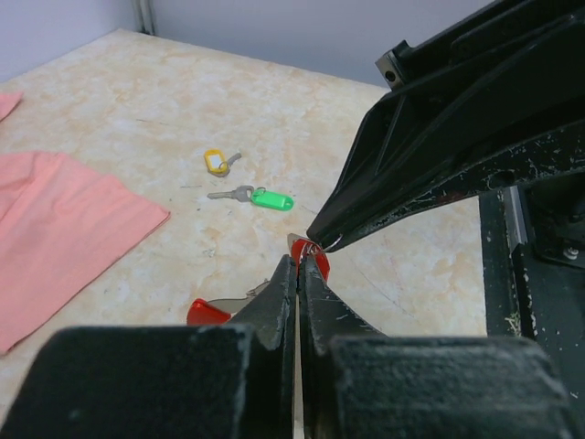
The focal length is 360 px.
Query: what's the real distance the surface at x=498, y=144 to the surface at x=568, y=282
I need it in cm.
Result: 31.7 centimeters
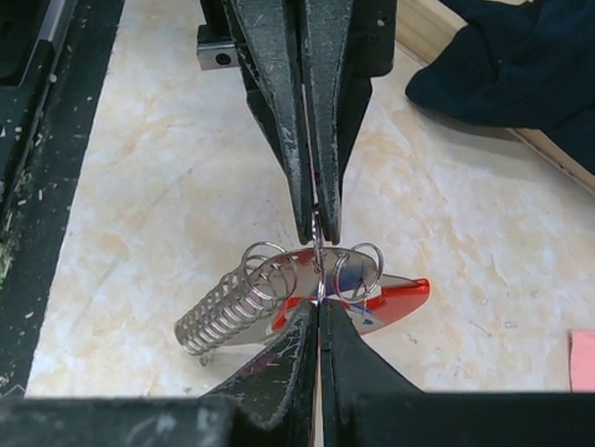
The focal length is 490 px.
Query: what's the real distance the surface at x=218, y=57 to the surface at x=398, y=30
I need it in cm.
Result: 29.3 centimeters
